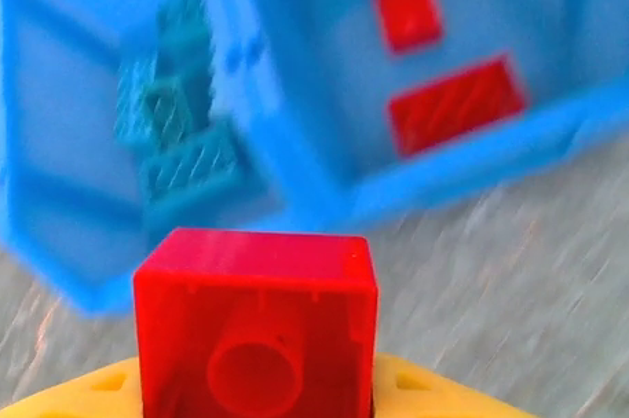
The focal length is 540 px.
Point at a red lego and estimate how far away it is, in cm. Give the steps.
Pixel: (258, 323)
Edges: (141, 373), (370, 373)
Apparent span = 370 - 141 = 229 px
Real span: about 3.0 cm
Distance from the camera = focal length * real span / apparent span = 540 * 3.0 / 229 = 7.1 cm
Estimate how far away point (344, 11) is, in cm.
34.0
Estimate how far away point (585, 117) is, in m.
0.22
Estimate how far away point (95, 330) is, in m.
0.36
